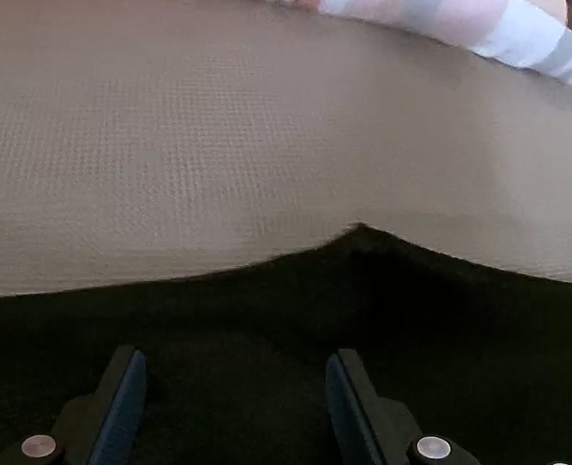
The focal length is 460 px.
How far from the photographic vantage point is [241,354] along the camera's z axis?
0.527ft

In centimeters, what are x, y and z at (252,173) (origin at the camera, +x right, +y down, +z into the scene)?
(-1.8, -3.2, 24.7)

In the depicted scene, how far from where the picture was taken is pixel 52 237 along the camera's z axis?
0.609ft

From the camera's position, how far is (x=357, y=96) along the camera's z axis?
32.7cm

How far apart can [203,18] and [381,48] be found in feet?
0.537

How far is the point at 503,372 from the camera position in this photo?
0.661 ft

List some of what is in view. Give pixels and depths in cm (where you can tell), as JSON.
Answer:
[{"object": "beige bed cover", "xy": [120, 151], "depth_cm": 22.7}, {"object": "black pants", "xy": [4, 435]}]

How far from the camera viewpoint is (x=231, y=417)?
0.470 feet

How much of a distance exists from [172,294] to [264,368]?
0.147ft

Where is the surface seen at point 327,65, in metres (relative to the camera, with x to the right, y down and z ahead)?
(0.035, -0.129, 0.341)

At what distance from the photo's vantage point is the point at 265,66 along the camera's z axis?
314 mm

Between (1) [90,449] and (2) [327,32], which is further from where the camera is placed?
(2) [327,32]

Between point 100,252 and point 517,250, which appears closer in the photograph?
point 100,252

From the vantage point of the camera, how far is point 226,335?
0.544 feet

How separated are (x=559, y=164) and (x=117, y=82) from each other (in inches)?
15.43

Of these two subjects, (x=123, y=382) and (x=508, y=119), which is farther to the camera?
(x=508, y=119)

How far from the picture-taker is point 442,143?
0.327 m

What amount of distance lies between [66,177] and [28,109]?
0.196 feet
